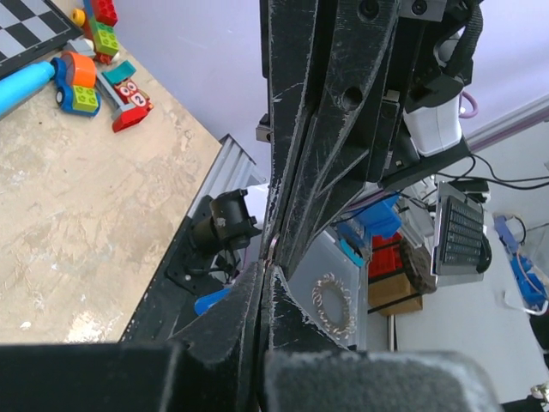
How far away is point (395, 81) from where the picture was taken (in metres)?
0.178

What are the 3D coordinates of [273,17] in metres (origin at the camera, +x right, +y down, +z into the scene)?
(0.000, -0.077, 0.152)

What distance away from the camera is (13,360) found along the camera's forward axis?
3.2 centimetres

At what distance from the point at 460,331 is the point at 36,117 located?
2.774 meters

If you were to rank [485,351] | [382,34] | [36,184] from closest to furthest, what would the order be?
[382,34]
[36,184]
[485,351]

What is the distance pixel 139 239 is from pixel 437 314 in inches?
105.50

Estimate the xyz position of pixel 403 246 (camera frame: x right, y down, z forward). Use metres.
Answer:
(0.720, 0.227, 2.031)

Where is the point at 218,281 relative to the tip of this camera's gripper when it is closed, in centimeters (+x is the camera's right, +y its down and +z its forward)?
(-9.8, 11.2, 52.2)

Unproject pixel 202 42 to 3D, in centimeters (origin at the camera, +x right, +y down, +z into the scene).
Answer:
(-14.1, -32.2, 73.1)

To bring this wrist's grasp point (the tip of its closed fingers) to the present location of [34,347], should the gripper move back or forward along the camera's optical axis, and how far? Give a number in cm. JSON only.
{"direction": "back", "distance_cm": 11.5}

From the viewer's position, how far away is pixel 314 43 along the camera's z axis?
0.153 m

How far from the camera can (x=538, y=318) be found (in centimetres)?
234.0

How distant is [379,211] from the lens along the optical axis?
1.176m

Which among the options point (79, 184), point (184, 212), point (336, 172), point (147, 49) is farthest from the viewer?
point (147, 49)

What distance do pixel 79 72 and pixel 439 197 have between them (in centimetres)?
63.7

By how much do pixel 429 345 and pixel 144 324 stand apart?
2.580 meters

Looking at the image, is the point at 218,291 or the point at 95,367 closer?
the point at 95,367

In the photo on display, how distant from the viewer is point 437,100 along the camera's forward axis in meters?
0.298

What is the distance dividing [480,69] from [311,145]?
0.664 meters

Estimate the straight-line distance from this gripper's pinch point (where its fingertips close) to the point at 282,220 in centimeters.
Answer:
2.3

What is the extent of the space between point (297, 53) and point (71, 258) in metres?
0.466

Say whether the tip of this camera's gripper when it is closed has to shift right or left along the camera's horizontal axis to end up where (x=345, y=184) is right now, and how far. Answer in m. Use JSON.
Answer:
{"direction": "right", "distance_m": 0.042}

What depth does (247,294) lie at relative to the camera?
105 millimetres

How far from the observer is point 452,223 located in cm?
68.5

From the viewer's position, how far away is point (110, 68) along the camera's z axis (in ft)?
2.236

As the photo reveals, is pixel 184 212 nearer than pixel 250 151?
Yes

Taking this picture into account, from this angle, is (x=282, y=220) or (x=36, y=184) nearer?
(x=282, y=220)
